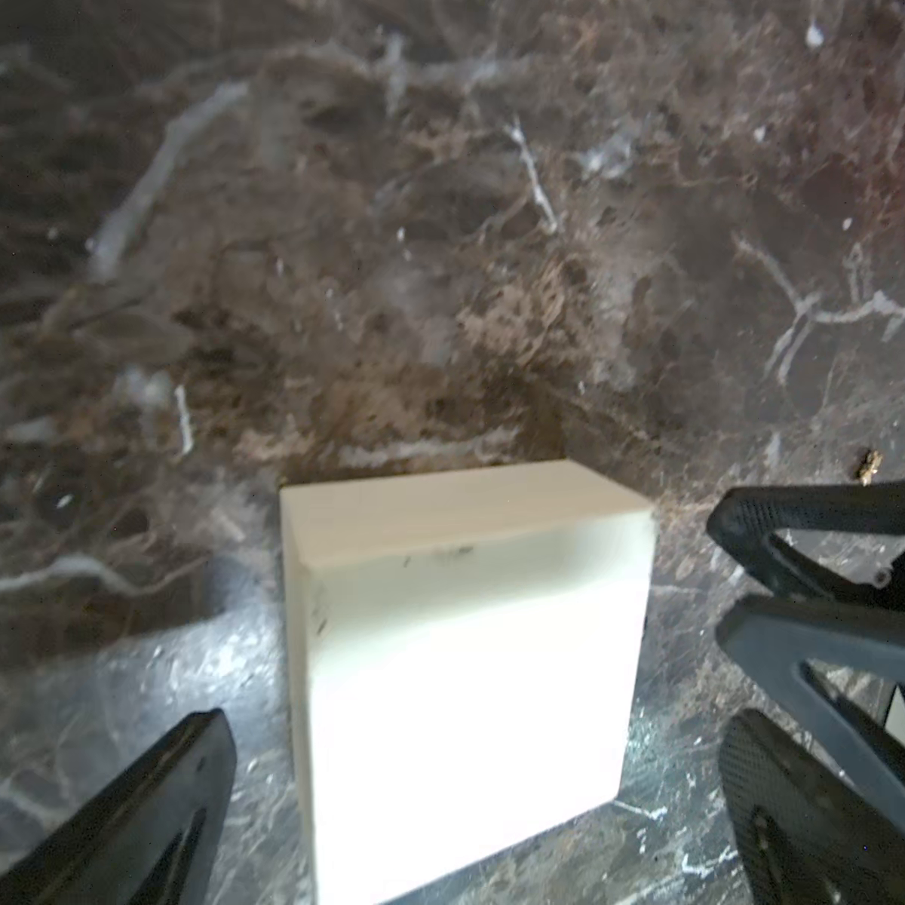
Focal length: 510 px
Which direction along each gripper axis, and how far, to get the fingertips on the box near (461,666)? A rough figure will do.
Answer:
Left by 2 millimetres, up by 6 millimetres and forward by 10 millimetres
